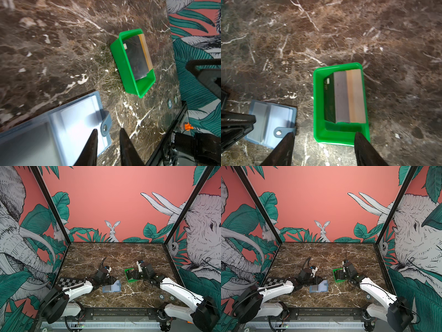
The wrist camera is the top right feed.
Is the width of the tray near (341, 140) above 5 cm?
yes
